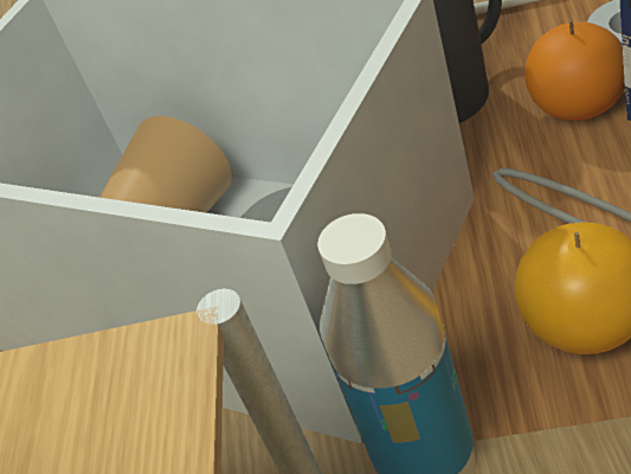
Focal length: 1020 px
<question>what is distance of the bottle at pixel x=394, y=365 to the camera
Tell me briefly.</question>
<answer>Around 18 in.</answer>
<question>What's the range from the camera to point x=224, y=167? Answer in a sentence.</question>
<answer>That's 28 in.</answer>
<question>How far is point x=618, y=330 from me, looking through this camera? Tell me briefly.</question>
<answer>Around 22 in.</answer>
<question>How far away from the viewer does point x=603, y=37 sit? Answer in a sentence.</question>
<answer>It's about 27 in away.</answer>
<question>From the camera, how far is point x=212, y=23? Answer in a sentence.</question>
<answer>That's 26 in.</answer>
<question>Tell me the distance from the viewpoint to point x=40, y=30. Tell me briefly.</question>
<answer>Around 28 in.</answer>
